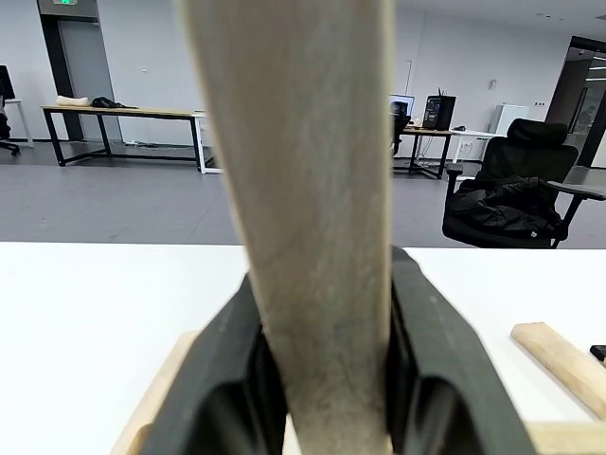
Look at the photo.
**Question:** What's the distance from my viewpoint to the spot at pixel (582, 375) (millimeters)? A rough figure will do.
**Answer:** Roughly 265 millimetres.

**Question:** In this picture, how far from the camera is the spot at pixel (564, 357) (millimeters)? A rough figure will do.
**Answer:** The camera is 282 millimetres from the spot at pixel (564, 357).

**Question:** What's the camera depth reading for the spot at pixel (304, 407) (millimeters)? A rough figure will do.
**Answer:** The camera is 64 millimetres from the spot at pixel (304, 407).

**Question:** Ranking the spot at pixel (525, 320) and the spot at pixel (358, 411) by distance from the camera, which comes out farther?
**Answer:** Looks like the spot at pixel (525, 320).

